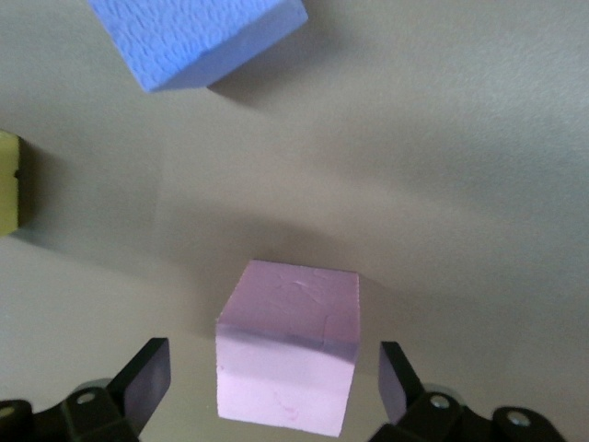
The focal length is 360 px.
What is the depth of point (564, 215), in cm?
17.7
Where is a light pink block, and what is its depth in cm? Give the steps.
Location: (288, 364)
Endpoints: (215, 333), (357, 357)
Size in pixels = √((357 − 215)² + (357 − 333)²) = 144 px
Physical size ≈ 6.3 cm
Distance = focal length × physical size ÷ size in pixels = 360 × 6.3 ÷ 144 = 15.8 cm
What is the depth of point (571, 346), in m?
0.20
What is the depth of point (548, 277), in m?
0.19
